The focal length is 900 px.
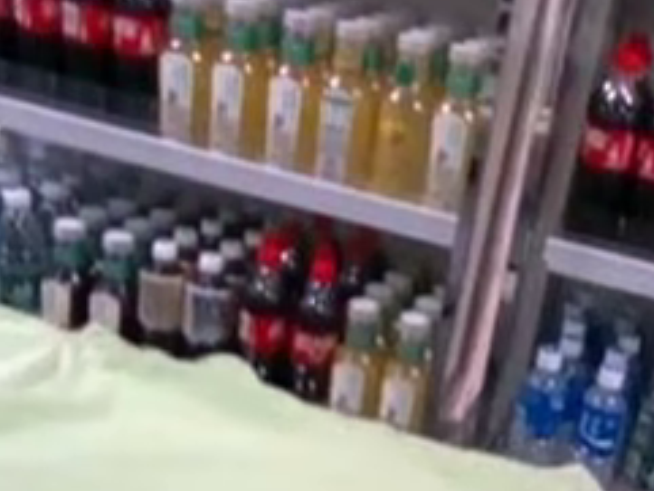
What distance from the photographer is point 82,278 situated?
1.35 m

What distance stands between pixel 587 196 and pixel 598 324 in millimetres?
256

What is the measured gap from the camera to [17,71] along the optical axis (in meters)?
1.33

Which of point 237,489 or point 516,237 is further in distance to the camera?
point 516,237

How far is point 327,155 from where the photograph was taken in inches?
46.16

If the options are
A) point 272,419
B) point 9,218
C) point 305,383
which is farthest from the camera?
point 9,218

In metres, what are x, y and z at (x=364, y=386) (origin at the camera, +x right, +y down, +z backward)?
(0.051, 0.186, -1.202)

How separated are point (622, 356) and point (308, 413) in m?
0.81

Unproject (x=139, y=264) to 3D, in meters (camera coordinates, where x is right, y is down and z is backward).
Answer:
(-0.249, 0.030, -1.341)

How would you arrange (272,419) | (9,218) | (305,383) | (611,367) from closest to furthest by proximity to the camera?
(272,419) → (611,367) → (305,383) → (9,218)

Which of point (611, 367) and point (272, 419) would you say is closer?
point (272, 419)

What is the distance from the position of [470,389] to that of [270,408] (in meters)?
0.68

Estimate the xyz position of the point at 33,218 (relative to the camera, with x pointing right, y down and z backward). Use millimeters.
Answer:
(-390, -32, -1376)

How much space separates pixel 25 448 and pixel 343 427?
127mm

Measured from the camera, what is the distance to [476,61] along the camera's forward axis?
1.09m

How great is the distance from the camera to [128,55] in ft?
4.11

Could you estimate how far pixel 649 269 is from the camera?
39.84 inches

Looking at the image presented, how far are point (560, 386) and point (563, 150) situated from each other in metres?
0.29

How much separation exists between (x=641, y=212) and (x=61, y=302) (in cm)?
80.1

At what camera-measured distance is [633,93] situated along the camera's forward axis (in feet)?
3.34

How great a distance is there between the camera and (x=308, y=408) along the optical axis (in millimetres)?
428

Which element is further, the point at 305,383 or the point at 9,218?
the point at 9,218

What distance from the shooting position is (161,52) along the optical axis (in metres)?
1.24
